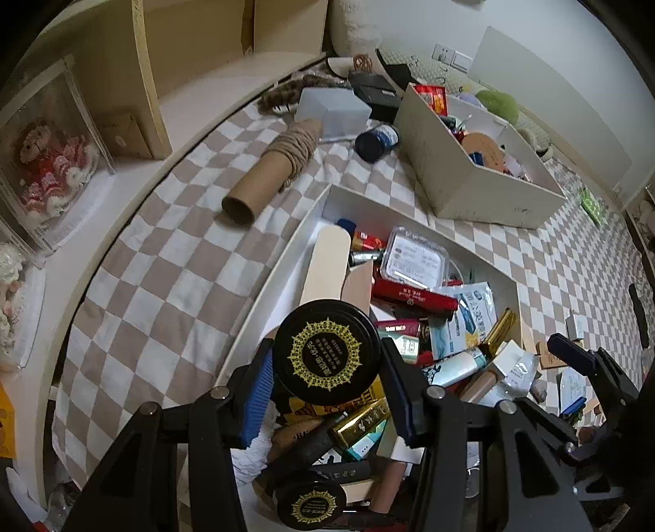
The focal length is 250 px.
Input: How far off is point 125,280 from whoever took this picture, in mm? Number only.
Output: 204
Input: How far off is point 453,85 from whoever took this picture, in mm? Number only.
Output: 666
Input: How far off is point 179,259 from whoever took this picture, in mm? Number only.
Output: 225
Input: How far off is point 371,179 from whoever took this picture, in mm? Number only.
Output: 338
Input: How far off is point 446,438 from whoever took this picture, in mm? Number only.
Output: 54
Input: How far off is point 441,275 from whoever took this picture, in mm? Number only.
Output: 246
